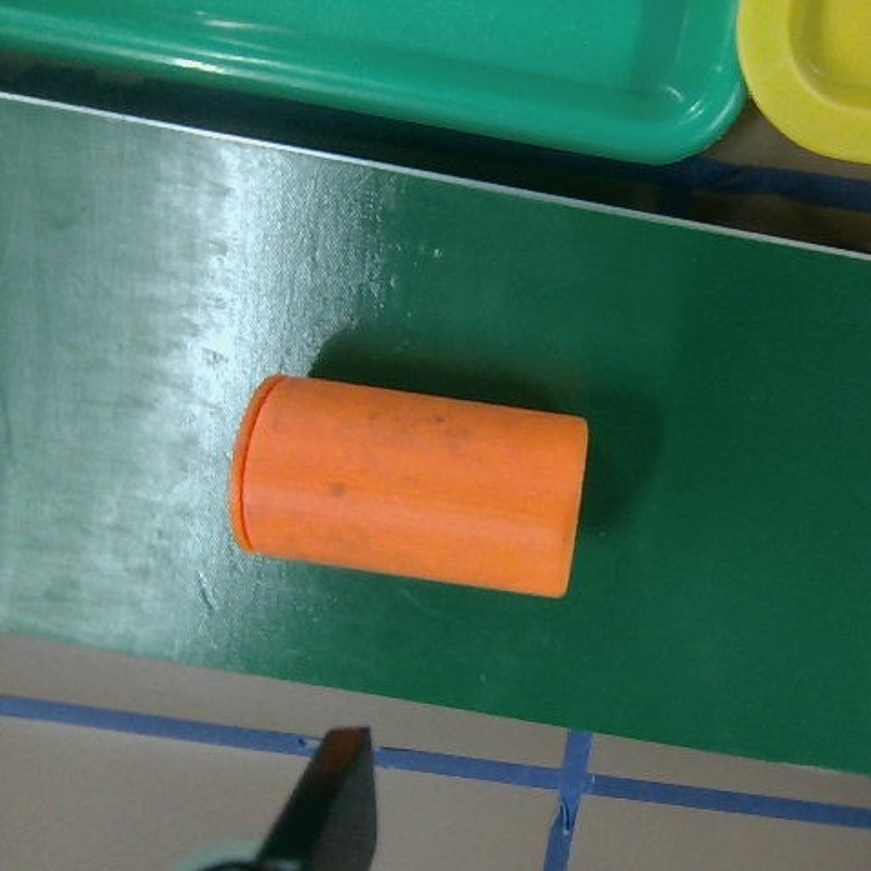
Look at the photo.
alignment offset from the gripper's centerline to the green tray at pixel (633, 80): right by 1 cm; up by 16 cm
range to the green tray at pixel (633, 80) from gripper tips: 20 cm
